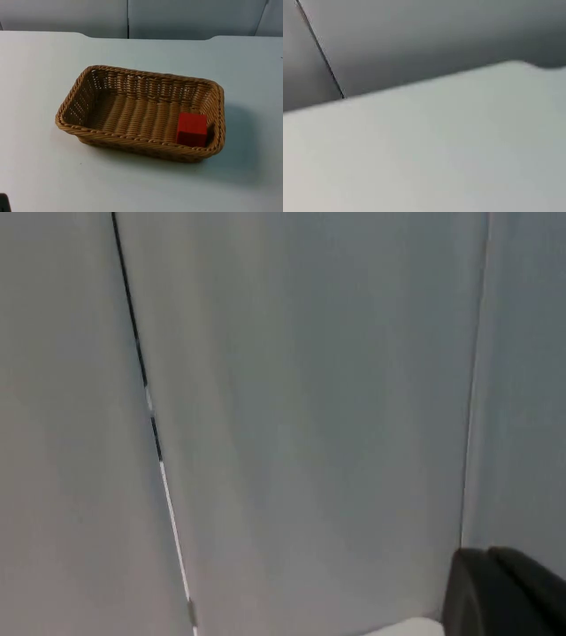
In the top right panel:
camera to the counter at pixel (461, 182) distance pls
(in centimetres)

About 68.3 centimetres.

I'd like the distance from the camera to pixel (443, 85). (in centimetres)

About 76.0 centimetres.

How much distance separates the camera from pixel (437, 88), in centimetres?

About 75.9 centimetres.

